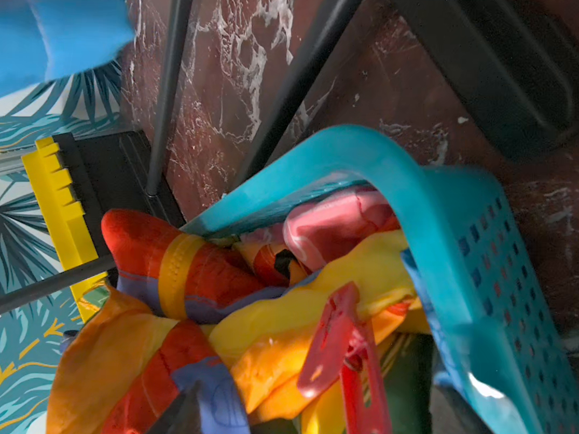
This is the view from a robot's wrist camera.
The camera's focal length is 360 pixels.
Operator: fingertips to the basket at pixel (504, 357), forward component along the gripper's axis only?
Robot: 1.2 centimetres.
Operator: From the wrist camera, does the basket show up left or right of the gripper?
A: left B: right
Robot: B
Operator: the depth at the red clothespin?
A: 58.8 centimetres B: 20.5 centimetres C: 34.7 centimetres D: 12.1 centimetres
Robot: D
